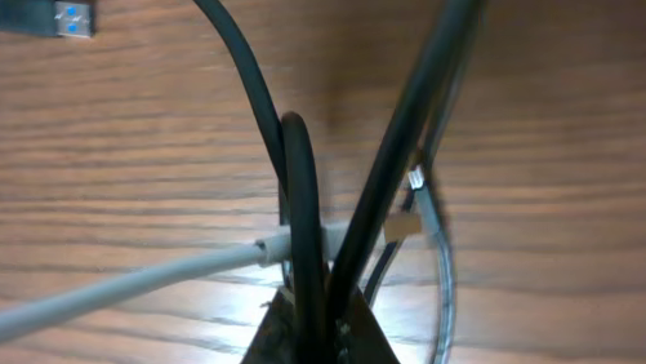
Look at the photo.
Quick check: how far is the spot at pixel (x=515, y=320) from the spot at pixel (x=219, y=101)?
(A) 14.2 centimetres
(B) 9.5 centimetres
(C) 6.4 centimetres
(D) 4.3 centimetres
A
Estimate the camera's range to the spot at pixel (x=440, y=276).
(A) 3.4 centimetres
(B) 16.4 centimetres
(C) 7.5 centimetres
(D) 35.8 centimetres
B
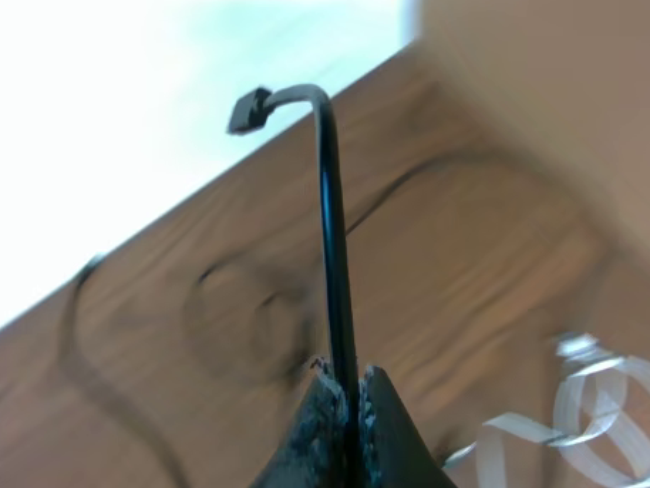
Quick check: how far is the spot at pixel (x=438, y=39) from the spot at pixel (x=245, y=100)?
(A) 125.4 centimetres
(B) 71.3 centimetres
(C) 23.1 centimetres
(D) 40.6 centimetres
C
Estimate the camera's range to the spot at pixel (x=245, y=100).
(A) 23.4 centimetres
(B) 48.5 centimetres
B
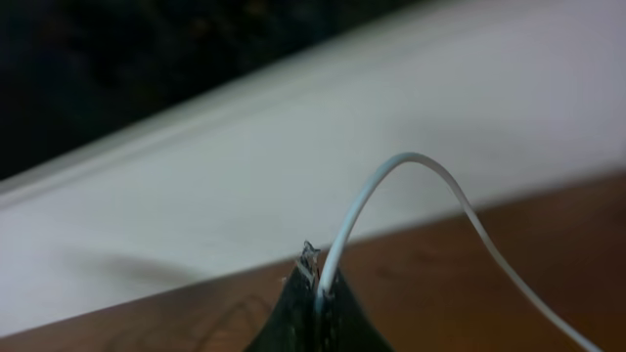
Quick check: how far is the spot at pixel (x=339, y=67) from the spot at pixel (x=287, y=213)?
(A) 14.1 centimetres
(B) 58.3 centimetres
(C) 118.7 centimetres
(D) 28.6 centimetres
D
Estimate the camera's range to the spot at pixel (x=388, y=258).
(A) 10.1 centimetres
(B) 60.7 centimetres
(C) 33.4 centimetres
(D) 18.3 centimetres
B
